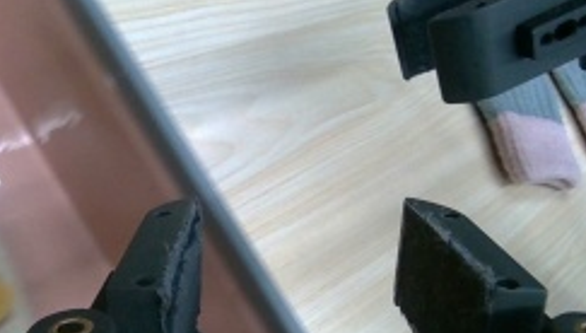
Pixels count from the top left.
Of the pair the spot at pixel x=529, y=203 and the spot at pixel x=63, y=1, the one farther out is the spot at pixel x=529, y=203.
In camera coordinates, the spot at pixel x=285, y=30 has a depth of 32.4 centimetres.
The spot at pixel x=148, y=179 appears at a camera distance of 16.1 centimetres.
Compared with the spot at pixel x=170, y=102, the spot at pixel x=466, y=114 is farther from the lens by 12.3 centimetres.
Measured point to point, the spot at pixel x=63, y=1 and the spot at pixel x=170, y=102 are 10.6 centimetres apart.
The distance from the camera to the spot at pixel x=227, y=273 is 15.2 centimetres.
